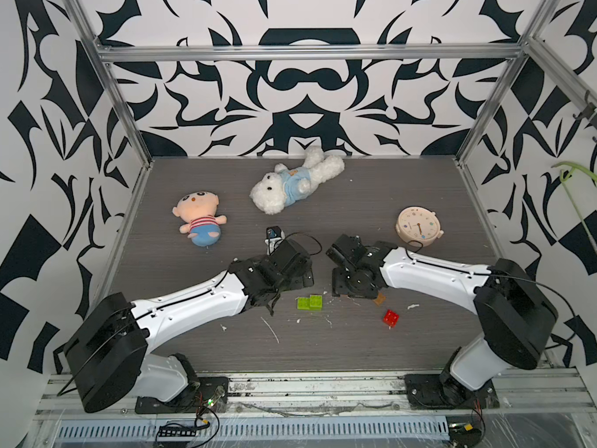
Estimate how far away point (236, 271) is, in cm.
58.6
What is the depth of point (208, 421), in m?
0.701
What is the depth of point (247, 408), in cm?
73.8
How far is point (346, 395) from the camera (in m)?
0.764
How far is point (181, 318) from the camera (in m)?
0.475
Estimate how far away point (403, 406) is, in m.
0.737
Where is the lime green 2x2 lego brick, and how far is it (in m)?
(317, 301), 0.868 m
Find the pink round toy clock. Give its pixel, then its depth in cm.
(415, 224), 101.7 cm
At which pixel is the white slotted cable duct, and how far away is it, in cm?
(226, 428), 71.4 cm
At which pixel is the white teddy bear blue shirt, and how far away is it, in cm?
(274, 191), 102.0 cm
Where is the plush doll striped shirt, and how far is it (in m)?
(199, 209), 0.989 m
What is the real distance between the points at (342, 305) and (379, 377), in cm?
18.2
